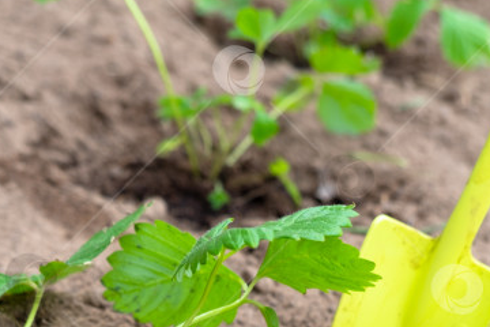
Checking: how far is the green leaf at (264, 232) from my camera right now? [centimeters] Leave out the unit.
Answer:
37.1
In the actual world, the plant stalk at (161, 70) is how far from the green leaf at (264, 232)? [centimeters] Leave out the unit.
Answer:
25.4
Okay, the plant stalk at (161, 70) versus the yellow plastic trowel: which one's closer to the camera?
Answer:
yellow plastic trowel
